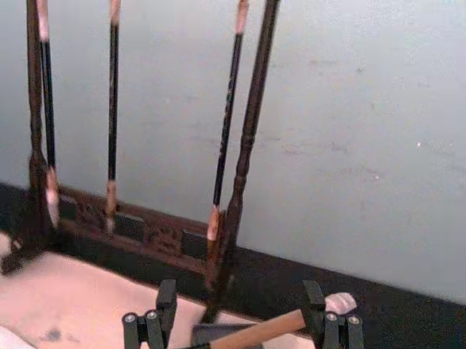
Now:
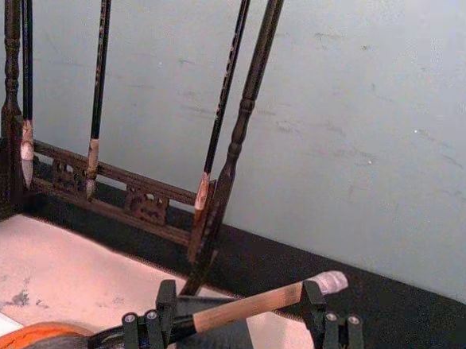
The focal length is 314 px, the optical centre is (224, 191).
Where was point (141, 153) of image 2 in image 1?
[157, 184]
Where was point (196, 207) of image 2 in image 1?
[209, 237]
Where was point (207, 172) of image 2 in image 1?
[216, 204]
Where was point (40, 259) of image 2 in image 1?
[69, 295]
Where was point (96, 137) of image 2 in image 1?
[113, 178]
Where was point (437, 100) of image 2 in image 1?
[437, 113]
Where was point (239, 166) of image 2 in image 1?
[248, 193]
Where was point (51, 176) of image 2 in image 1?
[75, 216]
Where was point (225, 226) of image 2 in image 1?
[241, 250]
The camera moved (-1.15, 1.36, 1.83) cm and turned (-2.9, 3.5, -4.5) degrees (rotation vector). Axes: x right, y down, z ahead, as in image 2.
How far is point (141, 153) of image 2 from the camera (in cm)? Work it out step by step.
Same point in image 1: (157, 184)
Lens distortion: small
Without the rotation = (157, 184) rotated by (2.9, -3.5, 4.5) degrees = (138, 162)
Parallax in y = 162 - 153 = 9 px, too small to triangulate
Depth ~ 49.4 cm
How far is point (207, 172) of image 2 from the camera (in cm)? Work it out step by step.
Same point in image 1: (216, 204)
Lens distortion: small
Without the rotation = (216, 204) rotated by (2.9, -3.5, 4.5) degrees = (196, 187)
Parallax in y = 187 - 172 = 15 px
Pixels from centre = 187 - 191 = -4 px
Depth = (focal length * move down - pixels from centre * move ahead) / parallax = (314 * 1.36 - (-4) * 1.83) / 15 = (427.04 - (-7.32)) / 15 = 434.36 / 15 = 29.0 cm
